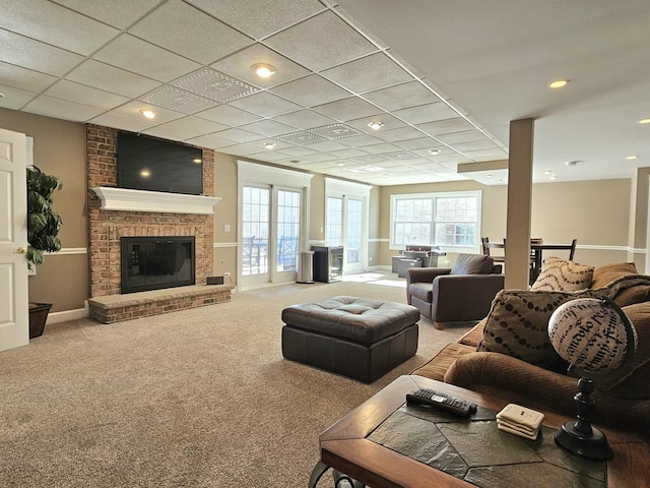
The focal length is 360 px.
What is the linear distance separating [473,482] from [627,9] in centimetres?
229

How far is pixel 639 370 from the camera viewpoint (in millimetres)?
1188

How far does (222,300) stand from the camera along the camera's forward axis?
5.68 m

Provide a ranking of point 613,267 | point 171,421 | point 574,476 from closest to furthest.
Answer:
point 574,476
point 171,421
point 613,267

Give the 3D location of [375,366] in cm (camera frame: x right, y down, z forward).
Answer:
(39, 94, 279)

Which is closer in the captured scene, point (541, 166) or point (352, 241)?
point (541, 166)

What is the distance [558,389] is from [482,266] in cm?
346

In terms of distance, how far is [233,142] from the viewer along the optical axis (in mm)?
5570

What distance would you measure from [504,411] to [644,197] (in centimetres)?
783

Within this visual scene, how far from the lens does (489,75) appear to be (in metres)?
2.65

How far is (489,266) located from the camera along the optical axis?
15.0 feet

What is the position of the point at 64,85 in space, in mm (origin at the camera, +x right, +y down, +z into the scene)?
(-2440, -1479, 3387)

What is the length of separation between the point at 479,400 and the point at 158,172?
5.21 meters

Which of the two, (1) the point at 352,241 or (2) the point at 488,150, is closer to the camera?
(2) the point at 488,150

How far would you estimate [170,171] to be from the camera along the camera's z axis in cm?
544

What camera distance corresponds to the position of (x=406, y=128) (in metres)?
4.62

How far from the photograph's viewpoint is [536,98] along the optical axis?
307cm

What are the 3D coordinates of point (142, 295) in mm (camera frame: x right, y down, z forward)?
(-2472, 695, 4902)

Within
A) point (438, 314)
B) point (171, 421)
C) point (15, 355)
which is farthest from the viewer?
point (438, 314)

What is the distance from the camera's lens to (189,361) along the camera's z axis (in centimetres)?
320

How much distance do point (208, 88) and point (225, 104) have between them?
0.42 m

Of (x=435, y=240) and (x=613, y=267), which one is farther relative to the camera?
(x=435, y=240)

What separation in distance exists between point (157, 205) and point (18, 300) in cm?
213
